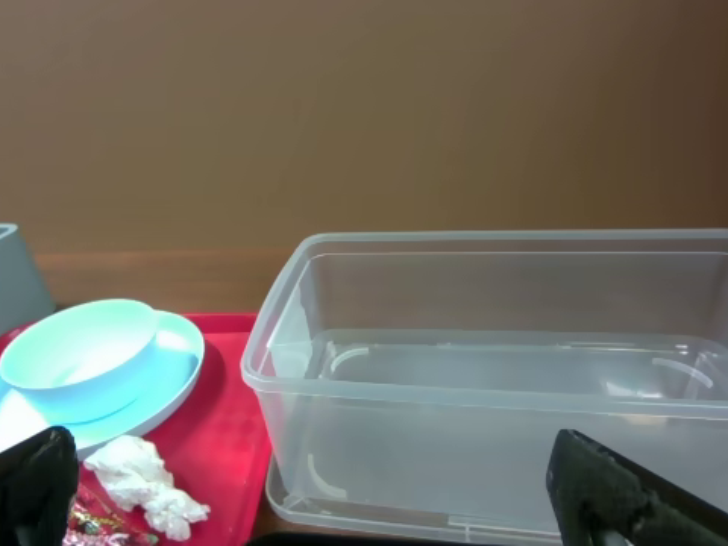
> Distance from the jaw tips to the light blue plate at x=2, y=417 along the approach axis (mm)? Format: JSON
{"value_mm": 222}
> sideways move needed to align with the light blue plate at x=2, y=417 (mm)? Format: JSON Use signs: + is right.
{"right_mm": -241}
